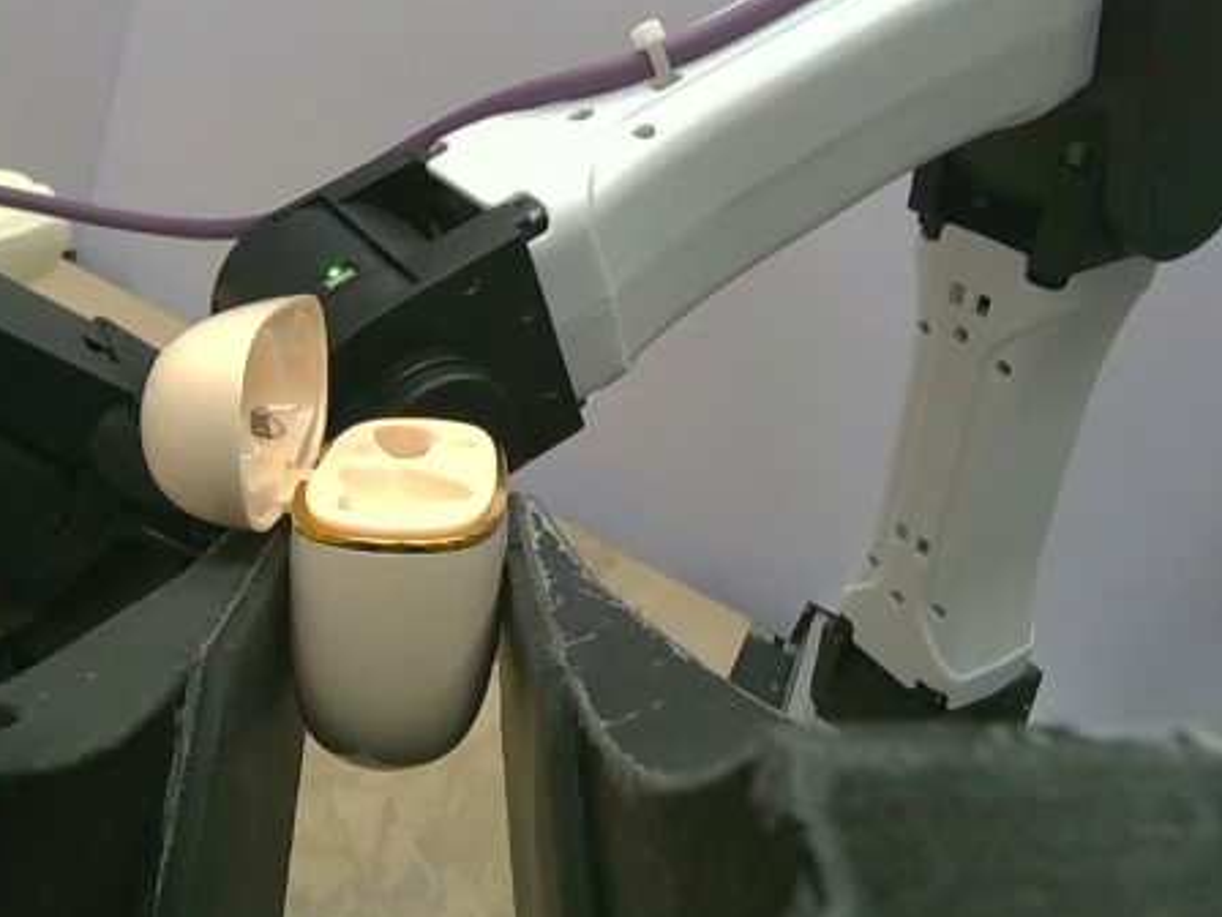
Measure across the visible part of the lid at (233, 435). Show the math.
Real size ≈ 2.3 cm
Edge pixels: (233, 309), (233, 525)
Apparent size = 525 - 309 = 216 px
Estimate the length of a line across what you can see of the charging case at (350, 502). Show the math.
Real size ≈ 4.9 cm
Edge pixels: (231, 312), (479, 707)
Apparent size = sqrt((479 - 231)^2 + (707 - 312)^2) = 466 px
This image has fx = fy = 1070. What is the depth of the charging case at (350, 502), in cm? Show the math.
Distance = focal length * real size / apparent size = 1070 * 4.9 / 466 = 11.3 cm
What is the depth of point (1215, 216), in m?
0.326
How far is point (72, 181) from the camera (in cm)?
98.3
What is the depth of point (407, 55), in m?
0.851
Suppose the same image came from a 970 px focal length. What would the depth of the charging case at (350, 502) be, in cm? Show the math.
Distance = focal length * real size / apparent size = 970 * 4.9 / 466 = 10.2 cm
